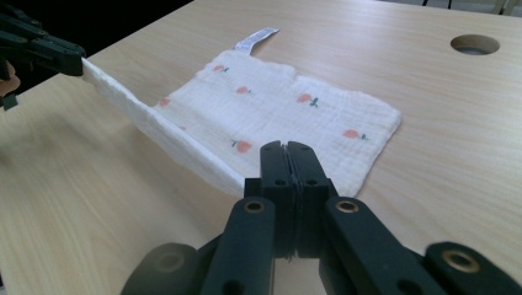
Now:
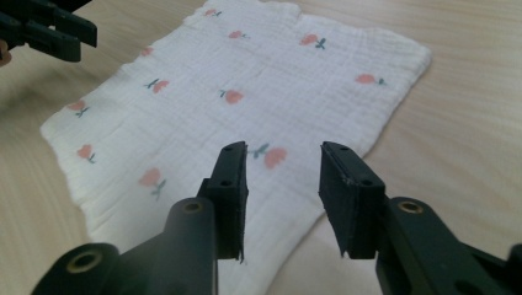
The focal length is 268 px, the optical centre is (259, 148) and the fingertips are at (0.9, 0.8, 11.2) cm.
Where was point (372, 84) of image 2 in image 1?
[356, 139]
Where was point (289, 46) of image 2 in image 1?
[288, 103]
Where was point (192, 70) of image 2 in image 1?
[206, 121]
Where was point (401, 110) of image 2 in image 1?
[380, 160]
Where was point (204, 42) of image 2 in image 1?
[215, 95]
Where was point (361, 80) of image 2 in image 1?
[347, 135]
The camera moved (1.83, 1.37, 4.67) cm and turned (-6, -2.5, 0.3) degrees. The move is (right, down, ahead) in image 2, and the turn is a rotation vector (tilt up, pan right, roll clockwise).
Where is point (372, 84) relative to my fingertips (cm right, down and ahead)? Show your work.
In image 1: (356, 139)
Lens distortion: small
With the camera's turn undone = (356, 139) rotated by (6, 2.5, -0.3) degrees = (370, 110)
Shift in y = 110 - 84 = 26 px
Pixels from centre = 110 - 148 = -38 px
Depth = (focal length × move down - pixels from centre × move ahead) / shift = (268 × 1.37 - (-38) × 4.67) / 26 = (367.16 - (-177.46)) / 26 = 544.62 / 26 = 20.9 cm
Right of the camera = (x - centre x) × depth / focal length = (372 - 259) × 20.9 / 268 = 8.8 cm
Down from the camera = (y - centre y) × depth / focal length = (84 - 148) × 20.9 / 268 = -5.0 cm
From the fingertips = (right, down, depth) - fingertips = (8.8, -5.0, 20.9) - (0.9, 0.8, 11.2) = (7.9, -5.8, 9.7) cm
Between the fingers? no
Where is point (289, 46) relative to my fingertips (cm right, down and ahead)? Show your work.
In image 1: (288, 103)
Lens distortion: small
With the camera's turn undone = (288, 103) rotated by (6, 2.5, -0.3) degrees = (300, 73)
Shift in y = 73 - 46 = 27 px
Pixels from centre = 73 - 148 = -75 px
Depth = (focal length × move down - pixels from centre × move ahead) / shift = (268 × 1.37 - (-75) × 4.67) / 27 = (367.16 - (-350.25)) / 27 = 717.41 / 27 = 26.6 cm
Right of the camera = (x - centre x) × depth / focal length = (289 - 259) × 26.6 / 268 = 3.0 cm
Down from the camera = (y - centre y) × depth / focal length = (46 - 148) × 26.6 / 268 = -10.1 cm
From the fingertips = (right, down, depth) - fingertips = (3.0, -10.1, 26.6) - (0.9, 0.8, 11.2) = (2.1, -10.9, 15.4) cm
Between the fingers? no
